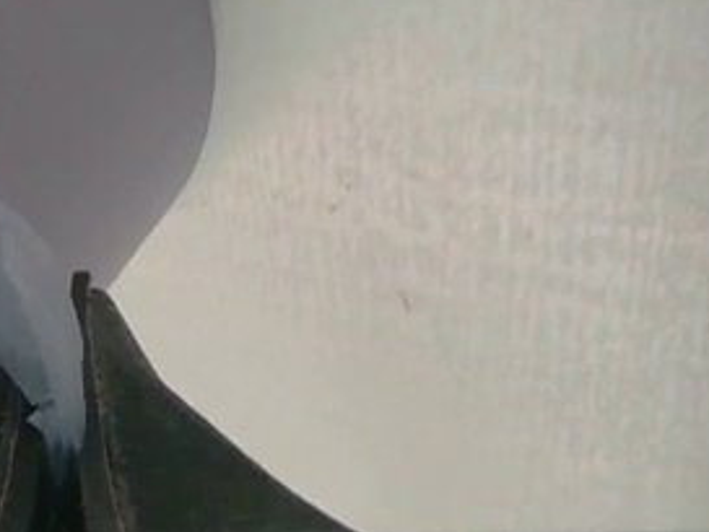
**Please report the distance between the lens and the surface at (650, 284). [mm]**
293 millimeters.

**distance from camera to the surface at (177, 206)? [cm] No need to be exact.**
33 centimeters.

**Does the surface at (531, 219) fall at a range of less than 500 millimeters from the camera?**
Yes.

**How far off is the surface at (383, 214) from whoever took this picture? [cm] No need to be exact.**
31 centimeters.

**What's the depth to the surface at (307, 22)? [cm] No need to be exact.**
28 centimeters.

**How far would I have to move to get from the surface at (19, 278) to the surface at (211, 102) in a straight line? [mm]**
193 millimeters.

